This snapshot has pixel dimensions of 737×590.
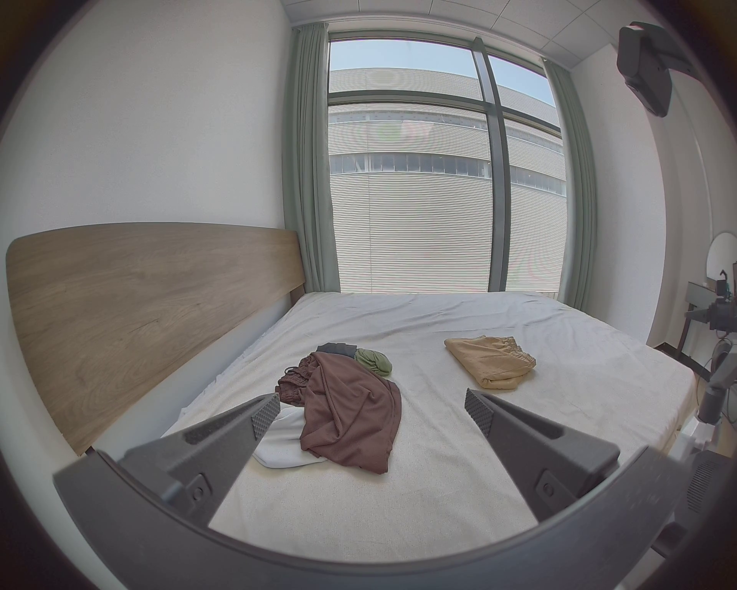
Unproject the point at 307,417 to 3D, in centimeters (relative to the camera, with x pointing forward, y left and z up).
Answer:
(34.7, 12.2, -24.1)

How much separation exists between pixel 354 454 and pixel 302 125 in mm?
1775

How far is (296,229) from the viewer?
4.495 feet

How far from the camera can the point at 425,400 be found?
1.556ft

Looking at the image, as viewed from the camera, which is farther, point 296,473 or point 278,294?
point 278,294

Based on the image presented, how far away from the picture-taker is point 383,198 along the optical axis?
1460 mm

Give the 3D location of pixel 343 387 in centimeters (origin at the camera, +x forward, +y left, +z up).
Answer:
(44.7, 6.0, -21.9)

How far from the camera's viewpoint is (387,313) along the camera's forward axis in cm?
107.9

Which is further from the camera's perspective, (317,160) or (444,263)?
(444,263)

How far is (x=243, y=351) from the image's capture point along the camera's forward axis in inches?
29.08

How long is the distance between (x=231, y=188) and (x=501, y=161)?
1890 millimetres

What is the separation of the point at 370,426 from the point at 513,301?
4.425 ft

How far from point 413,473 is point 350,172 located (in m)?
1.737

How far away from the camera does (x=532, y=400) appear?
405 mm

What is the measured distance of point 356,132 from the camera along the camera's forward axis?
1.329 meters

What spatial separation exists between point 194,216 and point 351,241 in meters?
1.117

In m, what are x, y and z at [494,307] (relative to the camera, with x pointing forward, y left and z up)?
(1.121, -0.785, -0.074)

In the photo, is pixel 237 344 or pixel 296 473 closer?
pixel 296 473

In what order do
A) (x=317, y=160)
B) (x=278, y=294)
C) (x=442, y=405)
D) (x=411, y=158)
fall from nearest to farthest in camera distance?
1. (x=442, y=405)
2. (x=278, y=294)
3. (x=317, y=160)
4. (x=411, y=158)

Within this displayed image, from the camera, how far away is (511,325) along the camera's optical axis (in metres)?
0.854

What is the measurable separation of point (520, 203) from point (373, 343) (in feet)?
5.558

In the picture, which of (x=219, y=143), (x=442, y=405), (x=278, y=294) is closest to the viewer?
(x=442, y=405)

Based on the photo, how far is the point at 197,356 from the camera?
1.650 ft
